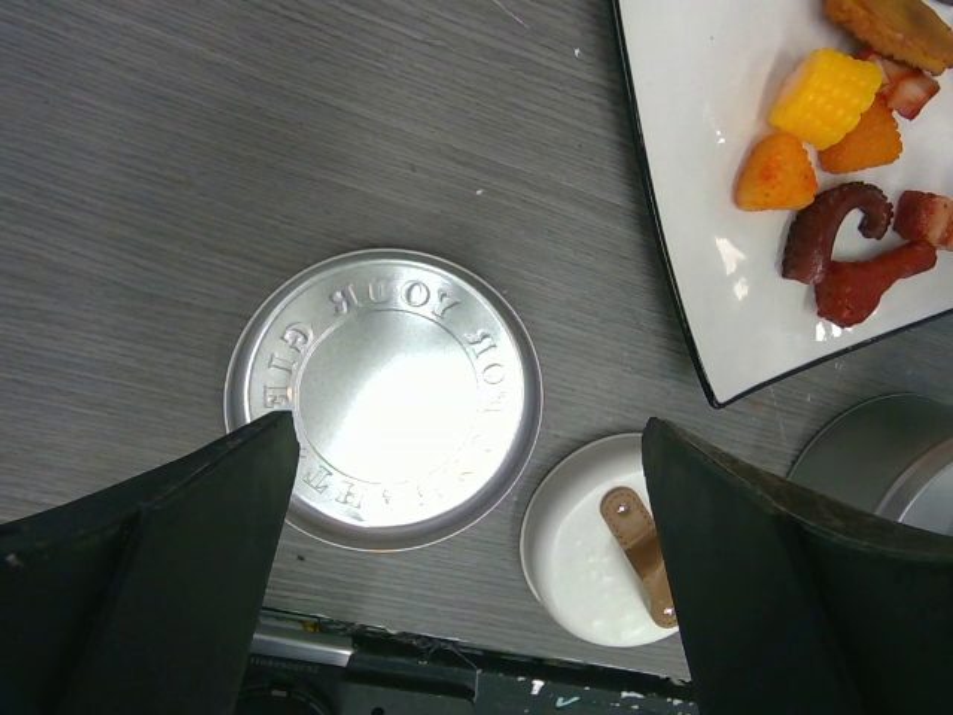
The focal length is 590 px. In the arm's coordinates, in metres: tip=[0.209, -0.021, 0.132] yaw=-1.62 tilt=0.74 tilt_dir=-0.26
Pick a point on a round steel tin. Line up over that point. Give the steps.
Round steel tin: pixel (402, 364)
Going straight down, the gripper lands at: (421, 354)
Error right in the picture ~ -0.009 m
Error up in the picture ~ -0.004 m
Picture right, in the arm's axes = (cos(yaw), sin(yaw)) = (cos(-1.62), sin(-1.62)) = (-0.049, -0.999)
Picture up, in the arm's axes = (-sin(yaw), cos(yaw)) = (0.999, -0.049)
Move = error right * picture right + error up * picture up = -0.009 * (-0.049, -0.999) + (-0.004) * (0.999, -0.049) = (-0.004, 0.009) m
New position = tip + move = (0.209, -0.021) + (-0.004, 0.009) = (0.205, -0.012) m
Length of the move = sqrt((-0.004)**2 + 0.009**2) = 0.010 m
Lined up before moving (within 0.02 m)? 0.010 < 0.02, so yes
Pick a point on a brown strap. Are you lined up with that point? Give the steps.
Brown strap: pixel (630, 522)
Going straight down, the gripper lands at: (421, 354)
Error right in the picture ~ 0.094 m
Error up in the picture ~ -0.076 m
Picture right, in the arm's axes = (cos(yaw), sin(yaw)) = (cos(-1.62), sin(-1.62)) = (-0.049, -0.999)
Picture up, in the arm's axes = (-sin(yaw), cos(yaw)) = (0.999, -0.049)
Move = error right * picture right + error up * picture up = 0.094 * (-0.049, -0.999) + (-0.076) * (0.999, -0.049) = (-0.081, -0.090) m
New position = tip + move = (0.209, -0.021) + (-0.081, -0.090) = (0.128, -0.111) m
Length of the move = sqrt((-0.081)**2 + (-0.090)**2) = 0.121 m
Lined up (within 0.02 m)? 0.121 >= 0.02, so no
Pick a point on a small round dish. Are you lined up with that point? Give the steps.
Small round dish: pixel (577, 569)
Going straight down, the gripper lands at: (421, 354)
Error right in the picture ~ 0.070 m
Error up in the picture ~ -0.101 m
Picture right, in the arm's axes = (cos(yaw), sin(yaw)) = (cos(-1.62), sin(-1.62)) = (-0.049, -0.999)
Picture up, in the arm's axes = (-sin(yaw), cos(yaw)) = (0.999, -0.049)
Move = error right * picture right + error up * picture up = 0.070 * (-0.049, -0.999) + (-0.101) * (0.999, -0.049) = (-0.104, -0.065) m
New position = tip + move = (0.209, -0.021) + (-0.104, -0.065) = (0.105, -0.086) m
Length of the move = sqrt((-0.104)**2 + (-0.065)**2) = 0.123 m
Lined up (within 0.02 m)? 0.123 >= 0.02, so no
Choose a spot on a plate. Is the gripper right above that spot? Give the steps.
Plate: pixel (706, 63)
Going straight down, the gripper lands at: (421, 354)
Error right in the picture ~ 0.120 m
Error up in the picture ~ 0.128 m
Picture right, in the arm's axes = (cos(yaw), sin(yaw)) = (cos(-1.62), sin(-1.62)) = (-0.049, -0.999)
Picture up, in the arm's axes = (-sin(yaw), cos(yaw)) = (0.999, -0.049)
Move = error right * picture right + error up * picture up = 0.120 * (-0.049, -0.999) + 0.128 * (0.999, -0.049) = (0.122, -0.126) m
New position = tip + move = (0.209, -0.021) + (0.122, -0.126) = (0.331, -0.147) m
Length of the move = sqrt(0.122**2 + (-0.126)**2) = 0.175 m
Lined up (within 0.02 m)? 0.175 >= 0.02, so no
